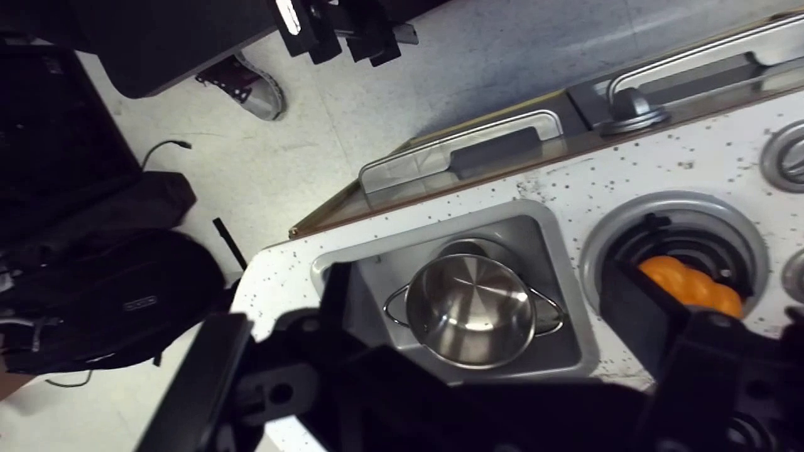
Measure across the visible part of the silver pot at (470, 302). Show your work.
Real size ≈ 12.9 cm
Edge pixels: (430, 262), (515, 358)
Apparent size = sqrt((515 - 430)^2 + (358 - 262)^2) = 128 px
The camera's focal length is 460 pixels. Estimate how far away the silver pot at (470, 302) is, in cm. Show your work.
Depth = focal length * real size / apparent size = 460 * 12.9 / 128 = 46.4 cm
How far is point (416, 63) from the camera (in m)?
0.98
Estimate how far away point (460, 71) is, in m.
0.97
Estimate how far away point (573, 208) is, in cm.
39.5
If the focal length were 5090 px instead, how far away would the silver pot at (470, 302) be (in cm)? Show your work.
Depth = focal length * real size / apparent size = 5090 * 12.9 / 128 = 513.0 cm
